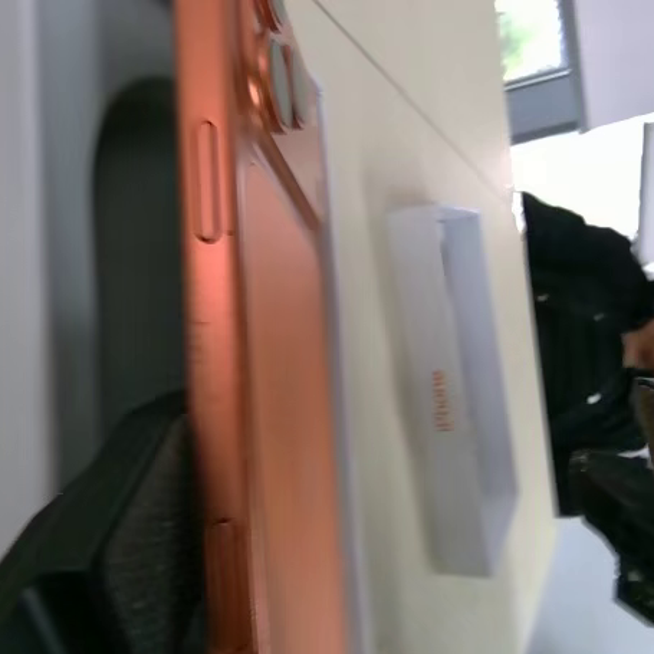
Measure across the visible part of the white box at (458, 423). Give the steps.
Physical size ~ 19.1 cm
Opposite edges: (431, 205), (478, 576)
Size in the image = sqrt((478 - 431)**2 + (576 - 205)**2) = 374 px
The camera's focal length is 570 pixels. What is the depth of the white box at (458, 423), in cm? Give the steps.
Distance from the camera = focal length * physical size / size in the image = 570 * 19.1 / 374 = 29.1 cm
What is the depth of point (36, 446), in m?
0.08
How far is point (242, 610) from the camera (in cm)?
7.4
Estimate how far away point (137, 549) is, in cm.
6.2
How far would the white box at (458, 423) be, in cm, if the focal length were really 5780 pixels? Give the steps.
Distance from the camera = focal length * physical size / size in the image = 5780 * 19.1 / 374 = 295.2 cm
